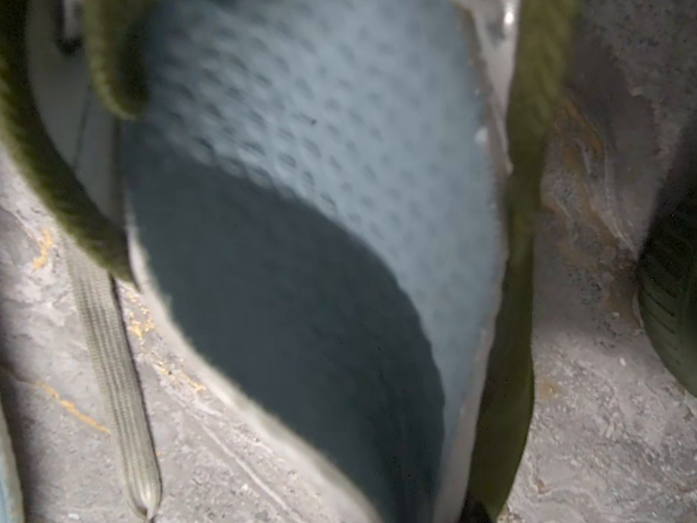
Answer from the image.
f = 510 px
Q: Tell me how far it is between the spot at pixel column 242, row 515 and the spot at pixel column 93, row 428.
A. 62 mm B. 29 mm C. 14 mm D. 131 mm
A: A
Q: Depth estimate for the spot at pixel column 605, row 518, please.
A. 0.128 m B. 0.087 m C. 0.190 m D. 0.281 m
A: C
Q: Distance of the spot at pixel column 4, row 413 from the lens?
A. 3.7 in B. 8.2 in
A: B
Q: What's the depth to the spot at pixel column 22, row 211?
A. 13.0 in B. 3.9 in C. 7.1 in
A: C
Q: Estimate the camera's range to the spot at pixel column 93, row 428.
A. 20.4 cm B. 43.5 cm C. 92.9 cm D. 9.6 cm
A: A
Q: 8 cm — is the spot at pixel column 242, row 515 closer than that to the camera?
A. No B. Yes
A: A
